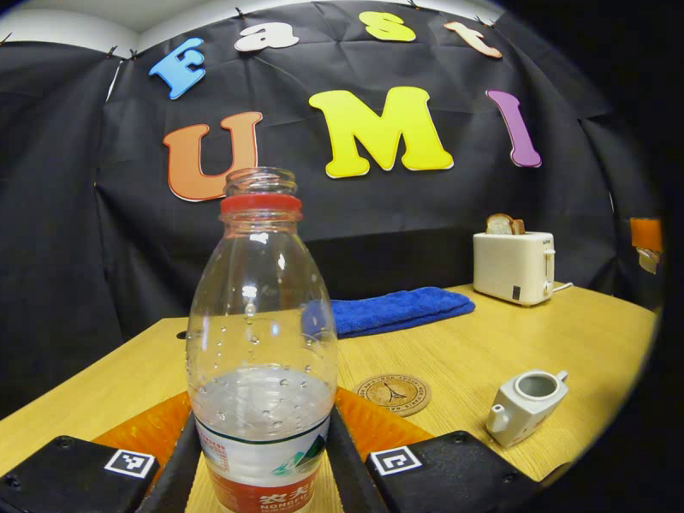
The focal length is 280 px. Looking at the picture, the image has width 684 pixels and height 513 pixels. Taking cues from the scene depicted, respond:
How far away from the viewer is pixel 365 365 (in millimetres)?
332

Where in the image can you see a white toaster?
(513, 265)

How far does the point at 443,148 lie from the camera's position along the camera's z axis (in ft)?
2.10

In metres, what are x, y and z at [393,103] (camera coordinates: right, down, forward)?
(0.173, -0.469, 0.629)

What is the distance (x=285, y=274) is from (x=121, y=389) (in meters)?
0.34

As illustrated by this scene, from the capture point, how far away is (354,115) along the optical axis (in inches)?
24.73

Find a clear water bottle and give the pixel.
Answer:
(260, 305)

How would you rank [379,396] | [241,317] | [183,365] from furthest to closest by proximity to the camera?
[183,365], [379,396], [241,317]

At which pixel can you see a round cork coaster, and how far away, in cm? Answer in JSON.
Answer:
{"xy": [393, 393], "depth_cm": 24.8}

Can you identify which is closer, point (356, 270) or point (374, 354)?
point (374, 354)

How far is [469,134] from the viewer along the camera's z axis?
25.21 inches

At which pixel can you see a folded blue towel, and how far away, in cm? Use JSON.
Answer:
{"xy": [398, 309], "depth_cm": 48.1}

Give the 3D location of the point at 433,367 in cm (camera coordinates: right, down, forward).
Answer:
(12.6, 15.4, 30.9)

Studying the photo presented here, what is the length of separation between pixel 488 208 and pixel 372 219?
34.3 cm

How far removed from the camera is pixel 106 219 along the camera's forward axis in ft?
1.81

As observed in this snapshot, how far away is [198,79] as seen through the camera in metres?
0.62

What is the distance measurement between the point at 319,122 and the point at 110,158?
64.2 centimetres

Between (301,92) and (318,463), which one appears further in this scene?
(301,92)

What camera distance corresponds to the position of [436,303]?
1.658ft

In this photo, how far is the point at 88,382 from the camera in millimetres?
210

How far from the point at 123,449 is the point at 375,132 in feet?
2.46

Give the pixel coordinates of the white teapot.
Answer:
[525, 403]

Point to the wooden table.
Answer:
[577, 340]
